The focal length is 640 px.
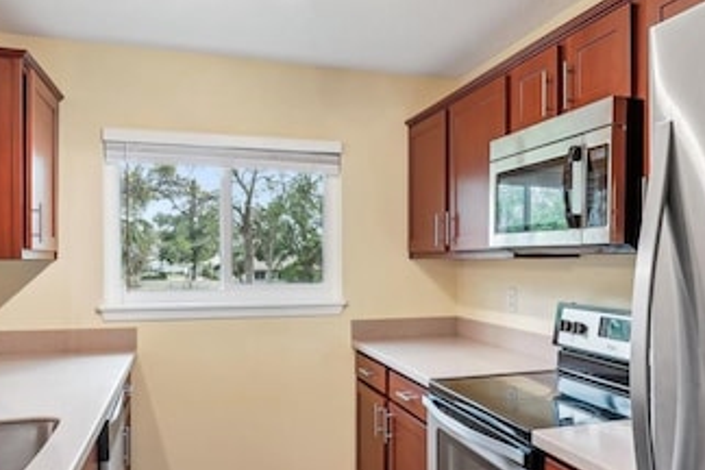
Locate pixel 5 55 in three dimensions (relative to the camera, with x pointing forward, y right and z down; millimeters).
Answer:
(2519, -1262, -662)

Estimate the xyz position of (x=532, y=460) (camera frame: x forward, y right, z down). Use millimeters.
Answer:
(1640, 477, 592)

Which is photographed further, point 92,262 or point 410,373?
point 92,262

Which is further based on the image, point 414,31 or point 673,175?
point 414,31

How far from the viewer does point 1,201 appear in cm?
251

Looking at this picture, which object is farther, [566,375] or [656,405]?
[566,375]

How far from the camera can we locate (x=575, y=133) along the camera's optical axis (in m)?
1.88

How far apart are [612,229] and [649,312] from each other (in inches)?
31.3

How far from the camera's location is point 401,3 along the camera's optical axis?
104 inches

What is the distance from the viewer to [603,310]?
7.02ft

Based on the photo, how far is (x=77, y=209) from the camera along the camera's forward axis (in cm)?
326

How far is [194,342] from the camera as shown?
338 cm

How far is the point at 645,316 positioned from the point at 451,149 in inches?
82.7

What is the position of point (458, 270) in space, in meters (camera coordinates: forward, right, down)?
(3.72, 0.63, 0.21)

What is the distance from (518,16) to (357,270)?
1.59 m

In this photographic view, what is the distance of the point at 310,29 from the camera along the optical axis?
9.75 ft

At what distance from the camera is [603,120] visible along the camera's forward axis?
5.77 ft

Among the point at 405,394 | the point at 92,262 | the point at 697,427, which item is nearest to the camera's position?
the point at 697,427

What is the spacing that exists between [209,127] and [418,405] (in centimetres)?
180

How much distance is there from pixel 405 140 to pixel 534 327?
1352 millimetres

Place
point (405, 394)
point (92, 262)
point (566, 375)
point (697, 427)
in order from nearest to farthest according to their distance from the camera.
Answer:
point (697, 427)
point (566, 375)
point (405, 394)
point (92, 262)

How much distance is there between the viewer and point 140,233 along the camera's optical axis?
3390mm

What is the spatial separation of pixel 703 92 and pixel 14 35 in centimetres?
318
